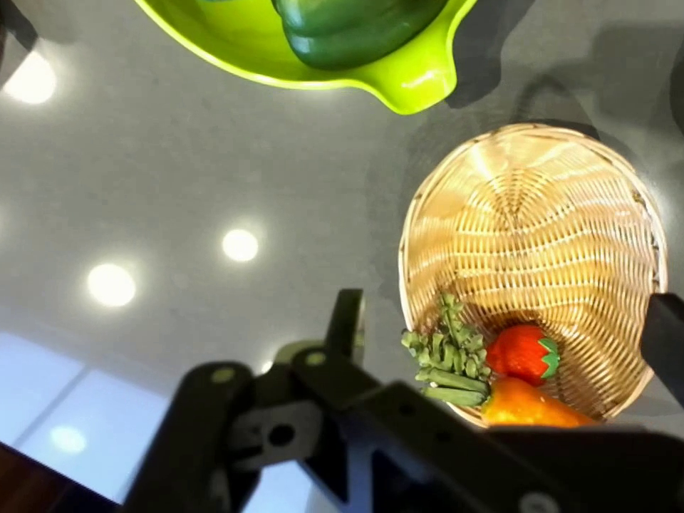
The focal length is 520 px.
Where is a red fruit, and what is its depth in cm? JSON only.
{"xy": [519, 355], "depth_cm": 35.6}
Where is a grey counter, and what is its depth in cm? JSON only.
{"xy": [167, 177], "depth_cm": 36.7}
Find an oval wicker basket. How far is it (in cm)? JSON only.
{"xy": [524, 214], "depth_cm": 35.1}
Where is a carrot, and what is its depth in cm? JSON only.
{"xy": [527, 404], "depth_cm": 33.4}
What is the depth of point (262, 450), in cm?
11.1
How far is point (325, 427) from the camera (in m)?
0.109
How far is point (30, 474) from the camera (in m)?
1.967
